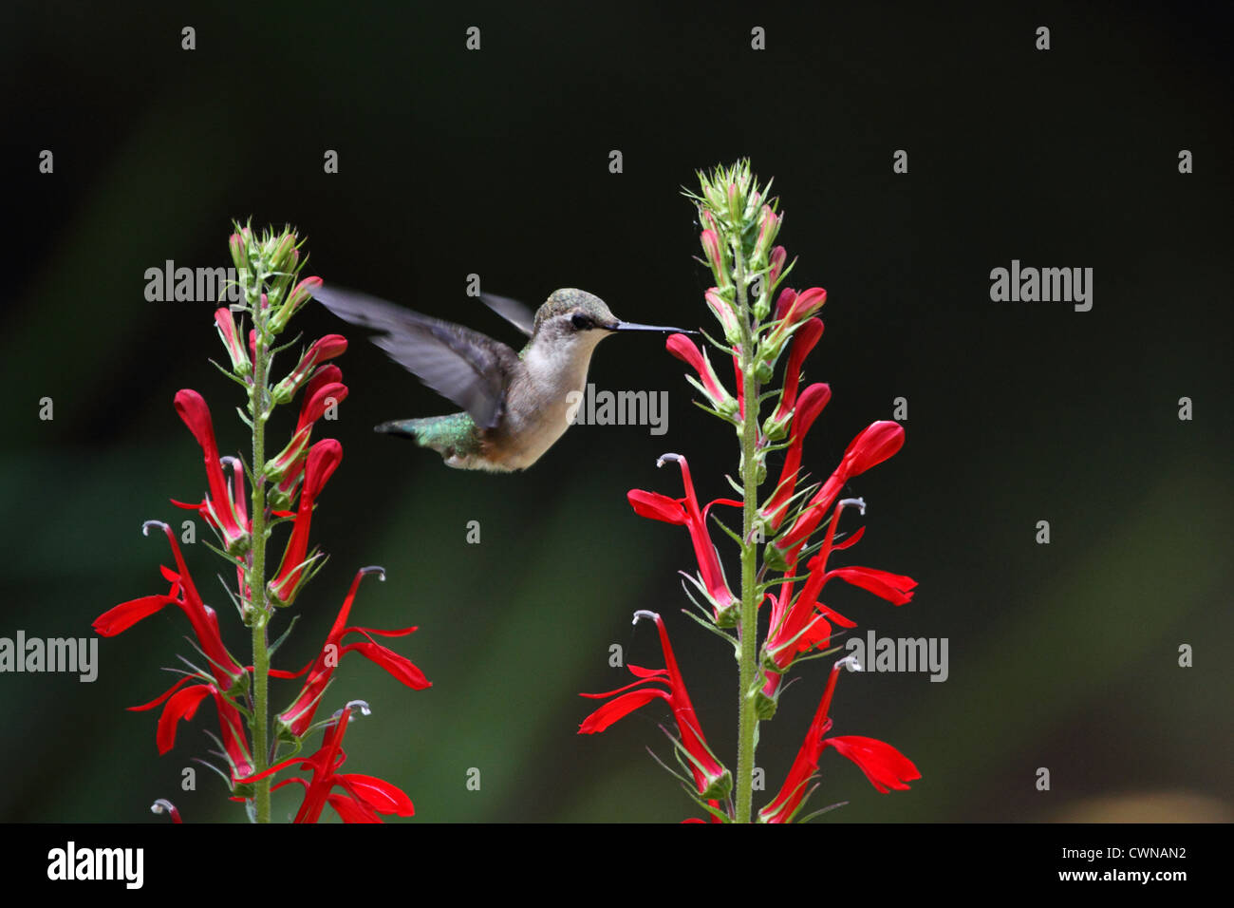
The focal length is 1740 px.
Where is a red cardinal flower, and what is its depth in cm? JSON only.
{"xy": [813, 612], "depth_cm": 40.7}
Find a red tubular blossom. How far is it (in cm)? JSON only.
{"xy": [680, 708], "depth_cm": 41.5}
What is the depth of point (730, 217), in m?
0.40
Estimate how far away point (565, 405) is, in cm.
43.1
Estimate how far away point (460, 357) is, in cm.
42.5
